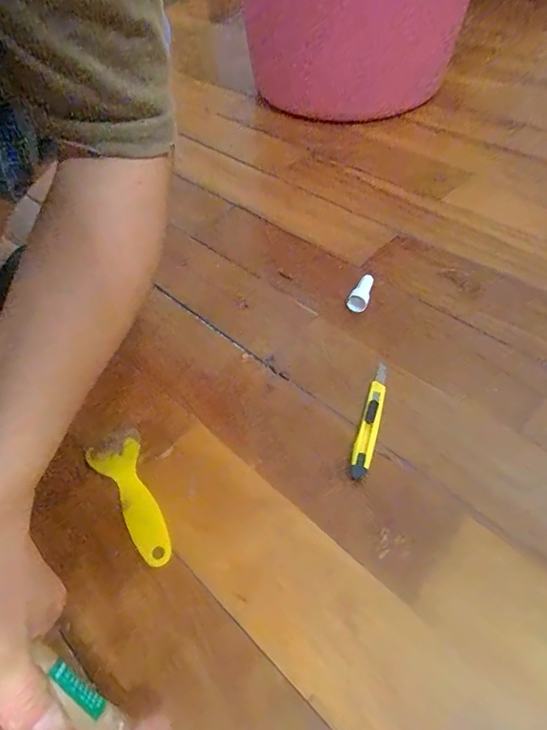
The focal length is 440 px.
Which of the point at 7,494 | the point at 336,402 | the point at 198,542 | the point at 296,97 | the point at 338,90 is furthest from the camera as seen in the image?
the point at 296,97

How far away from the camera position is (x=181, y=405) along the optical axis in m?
0.423

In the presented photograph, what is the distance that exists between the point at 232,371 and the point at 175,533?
16.5 centimetres

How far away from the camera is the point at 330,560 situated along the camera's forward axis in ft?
1.080

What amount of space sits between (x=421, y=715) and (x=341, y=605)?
0.076 m

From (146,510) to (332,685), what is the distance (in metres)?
0.185

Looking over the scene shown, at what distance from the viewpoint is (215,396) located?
0.429 m

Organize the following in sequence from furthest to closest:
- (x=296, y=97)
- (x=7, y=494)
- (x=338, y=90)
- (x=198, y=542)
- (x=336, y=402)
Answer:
(x=296, y=97), (x=338, y=90), (x=336, y=402), (x=198, y=542), (x=7, y=494)

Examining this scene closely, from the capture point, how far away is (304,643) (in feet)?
0.981

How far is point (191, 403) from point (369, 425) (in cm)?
16.9

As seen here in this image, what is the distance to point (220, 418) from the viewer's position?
41.1cm

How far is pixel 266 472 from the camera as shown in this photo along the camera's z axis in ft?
1.227

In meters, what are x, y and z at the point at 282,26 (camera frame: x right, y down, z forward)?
(0.015, -0.538, 0.694)

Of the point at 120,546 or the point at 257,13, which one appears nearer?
the point at 120,546

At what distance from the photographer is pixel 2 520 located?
0.201m

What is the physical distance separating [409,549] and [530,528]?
0.096 meters

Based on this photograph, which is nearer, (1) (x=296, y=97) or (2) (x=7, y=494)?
(2) (x=7, y=494)

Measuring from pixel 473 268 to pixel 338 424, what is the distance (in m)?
0.254

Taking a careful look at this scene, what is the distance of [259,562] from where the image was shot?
332 millimetres

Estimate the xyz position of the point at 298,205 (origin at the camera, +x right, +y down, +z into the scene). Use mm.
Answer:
(39, -251, 684)

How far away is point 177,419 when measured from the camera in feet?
1.356

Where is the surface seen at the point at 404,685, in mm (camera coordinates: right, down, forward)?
(85, 208, 284)

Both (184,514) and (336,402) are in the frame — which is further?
(336,402)
